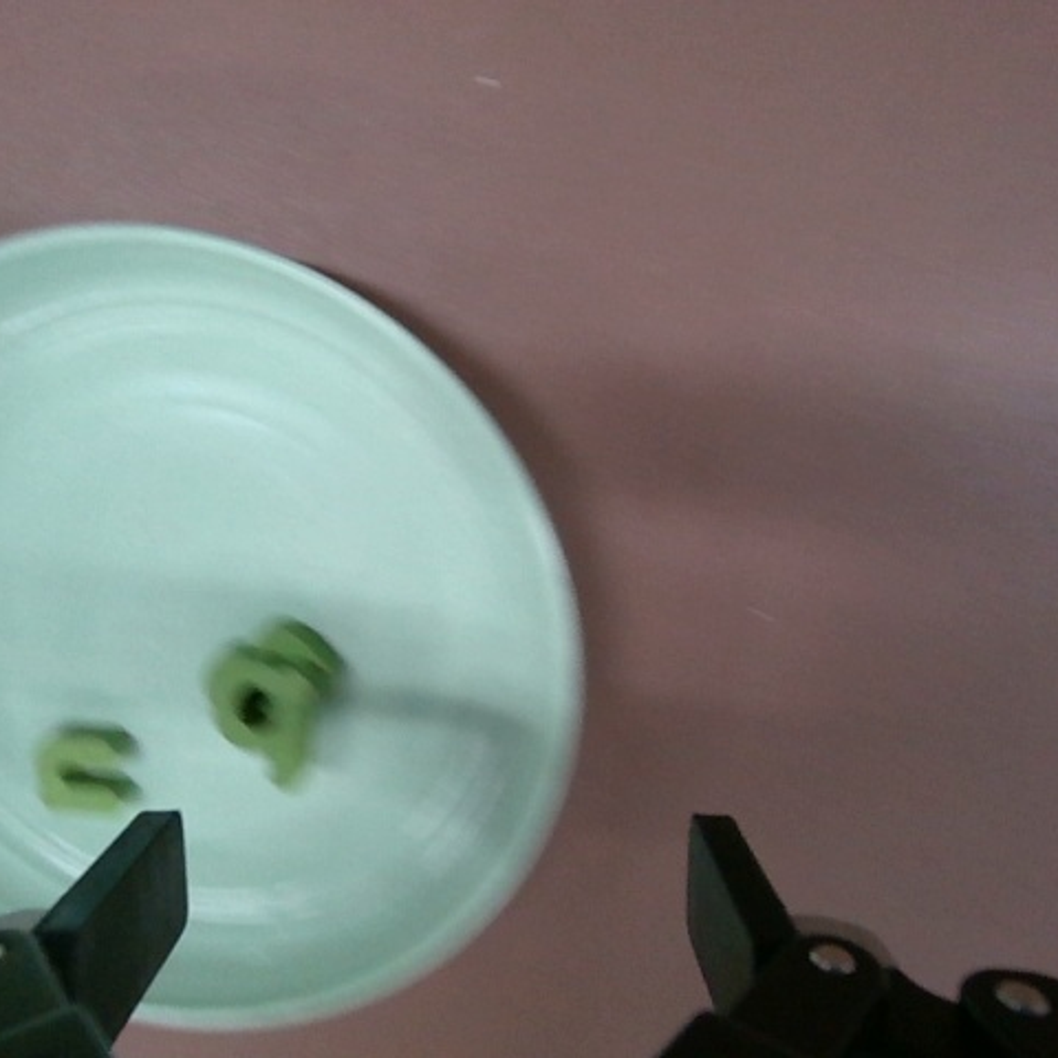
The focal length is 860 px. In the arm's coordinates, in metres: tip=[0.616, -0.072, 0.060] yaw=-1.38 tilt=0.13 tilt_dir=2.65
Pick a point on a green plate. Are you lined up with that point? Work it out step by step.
Green plate: pixel (111, 441)
Going straight down, the gripper lands at: (465, 744)
Offset right in the picture ≈ -0.086 m
Offset up in the picture ≈ 0.079 m
Picture right, in the arm's axes = (cos(yaw), sin(yaw)) = (cos(-1.38), sin(-1.38)) = (0.190, -0.982)
Picture up, in the arm's axes = (-sin(yaw), cos(yaw)) = (0.982, 0.190)
Move = offset right × picture right + offset up × picture up = -0.086 × (0.190, -0.982) + 0.079 × (0.982, 0.190) = (0.061, 0.099) m
Target = tip + move = (0.616, -0.072) + (0.061, 0.099) = (0.677, 0.027) m
Distance to move = √(0.061² + 0.099²) = 0.116 m
Lined up (within 0.02 m)? 0.116 ≥ 0.02, so no
